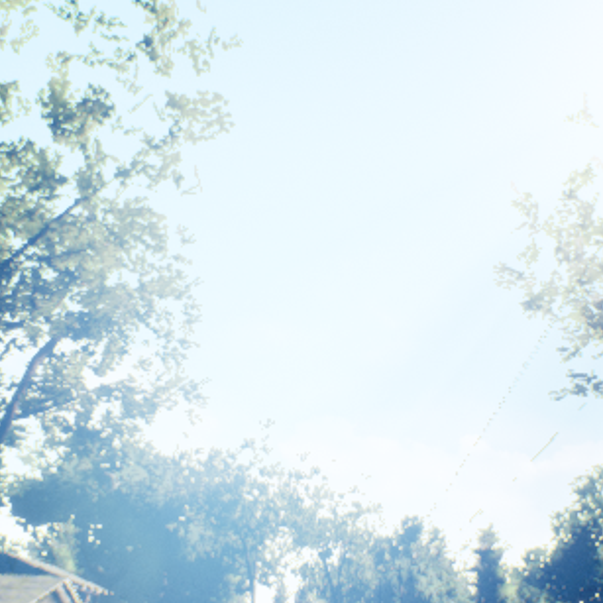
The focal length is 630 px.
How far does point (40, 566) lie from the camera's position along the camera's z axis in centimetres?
5287

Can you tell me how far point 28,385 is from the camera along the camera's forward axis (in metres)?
21.1

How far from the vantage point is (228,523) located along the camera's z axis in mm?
64212

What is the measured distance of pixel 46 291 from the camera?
2344 centimetres

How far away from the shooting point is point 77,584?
53264mm

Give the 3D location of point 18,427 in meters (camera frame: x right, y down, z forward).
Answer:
(-32.88, 15.09, 73.24)

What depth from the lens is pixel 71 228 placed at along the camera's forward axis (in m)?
17.2

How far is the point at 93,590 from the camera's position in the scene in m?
59.8

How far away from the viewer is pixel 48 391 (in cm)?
1983

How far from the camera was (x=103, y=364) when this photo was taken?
24.3m
